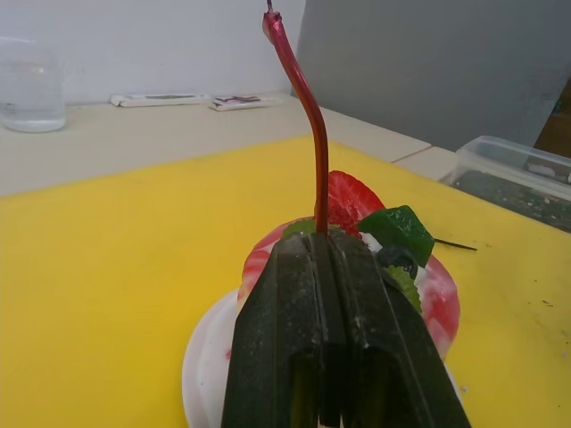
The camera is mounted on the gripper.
Figure out the depth difference between the spot at pixel (428, 148) and the closer spot at pixel (362, 262)
Answer:
Just about 557 millimeters.
The spot at pixel (376, 175) from the spot at pixel (428, 148), distance?
Answer:
~262 millimeters
Checking: how far is the spot at pixel (409, 317) from my camera right now?
Answer:
Roughly 63 millimeters from the viewpoint.
How far is it from the spot at pixel (535, 357) over to the spot at pixel (550, 409)?
Answer:
Approximately 36 millimeters.
Which is the closer of the two, the spot at pixel (95, 102) or the spot at pixel (550, 409)?
Answer:
Should be the spot at pixel (550, 409).
Camera-wise, the spot at pixel (535, 357) or the spot at pixel (376, 175), which is closer?
Answer:
The spot at pixel (535, 357) is closer.
Straight-line distance, the spot at pixel (95, 102) to the spot at pixel (362, 262)?
Answer:
I get 582 millimeters.
